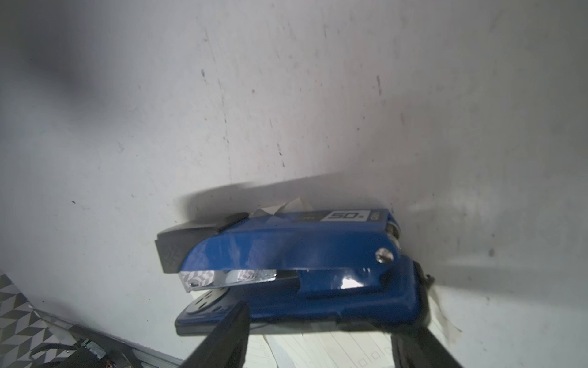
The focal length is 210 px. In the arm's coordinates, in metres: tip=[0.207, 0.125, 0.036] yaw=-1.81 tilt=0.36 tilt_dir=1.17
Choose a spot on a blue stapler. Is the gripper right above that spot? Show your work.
Blue stapler: pixel (319, 271)
Where the gripper would land: (315, 309)
Offset right in the picture ≈ 0.001 m
Offset up in the picture ≈ 0.024 m
Picture right, in the arm's axes = (cos(yaw), sin(yaw)) = (cos(-1.81), sin(-1.81)) = (-0.237, -0.972)
Picture up, in the arm's axes = (-sin(yaw), cos(yaw)) = (0.972, -0.237)
Move = offset right × picture right + offset up × picture up = 0.001 × (-0.237, -0.972) + 0.024 × (0.972, -0.237) = (0.023, -0.007) m
New position = tip + move = (0.207, 0.125) + (0.023, -0.007) = (0.230, 0.118) m
Length of the move = √(0.023² + (-0.007)²) = 0.024 m
Lined up (within 0.02 m)? 0.024 ≥ 0.02, so no
